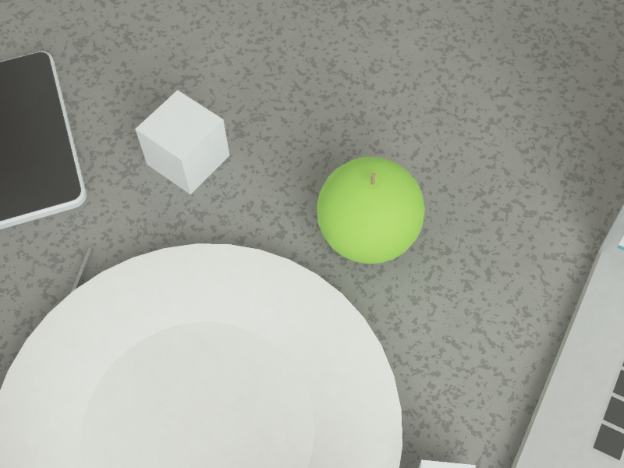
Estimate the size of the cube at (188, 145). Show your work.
Actual span ≈ 5.8 cm
Endpoints: (154, 111), (213, 170)
Apparent span = √((213 - 154)² + (170 - 111)²) = 83 px
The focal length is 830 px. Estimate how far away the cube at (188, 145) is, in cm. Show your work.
Distance = focal length · actual span / apparent span = 830 · 5.8 / 83 = 58.0 cm
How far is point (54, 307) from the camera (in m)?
0.535
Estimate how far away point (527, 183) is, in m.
0.594
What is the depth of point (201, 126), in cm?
57.0
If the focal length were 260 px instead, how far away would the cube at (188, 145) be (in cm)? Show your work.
Distance = focal length · actual span / apparent span = 260 · 5.8 / 83 = 18.2 cm
